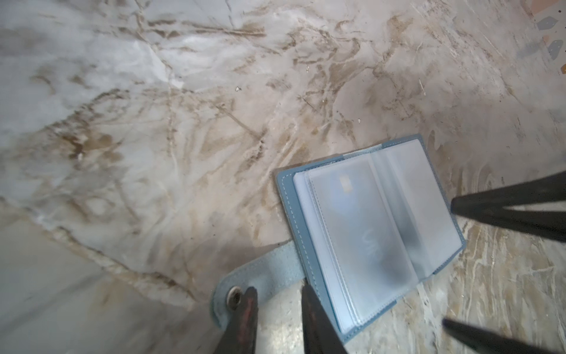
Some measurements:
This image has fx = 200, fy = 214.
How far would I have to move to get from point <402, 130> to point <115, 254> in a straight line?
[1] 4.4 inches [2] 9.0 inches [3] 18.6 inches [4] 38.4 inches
[2] 9.0 inches

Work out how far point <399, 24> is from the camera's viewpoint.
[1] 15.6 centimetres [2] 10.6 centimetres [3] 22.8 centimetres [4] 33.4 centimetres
[3] 22.8 centimetres

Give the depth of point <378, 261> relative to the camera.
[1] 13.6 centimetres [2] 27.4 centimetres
[1] 13.6 centimetres

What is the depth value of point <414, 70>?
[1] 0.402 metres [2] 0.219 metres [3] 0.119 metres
[2] 0.219 metres

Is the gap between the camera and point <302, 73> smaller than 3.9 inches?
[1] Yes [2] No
[2] No

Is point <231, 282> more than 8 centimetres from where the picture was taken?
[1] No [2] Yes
[2] Yes

